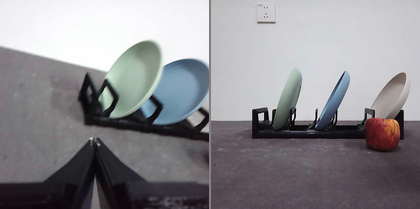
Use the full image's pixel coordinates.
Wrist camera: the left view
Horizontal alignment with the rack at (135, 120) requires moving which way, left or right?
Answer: right
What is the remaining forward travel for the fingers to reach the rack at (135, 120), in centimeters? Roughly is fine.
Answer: approx. 33 centimeters
